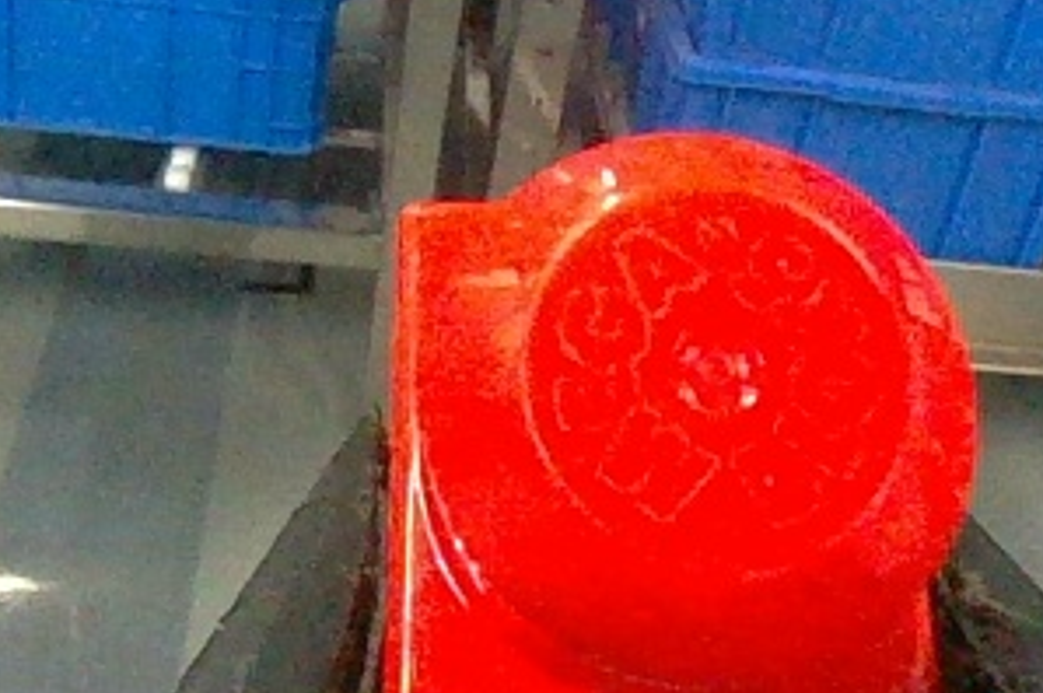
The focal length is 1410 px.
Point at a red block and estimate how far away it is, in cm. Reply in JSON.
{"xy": [680, 449], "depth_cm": 6.8}
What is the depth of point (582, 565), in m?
0.07
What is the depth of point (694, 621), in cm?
6.7
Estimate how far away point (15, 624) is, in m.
1.17
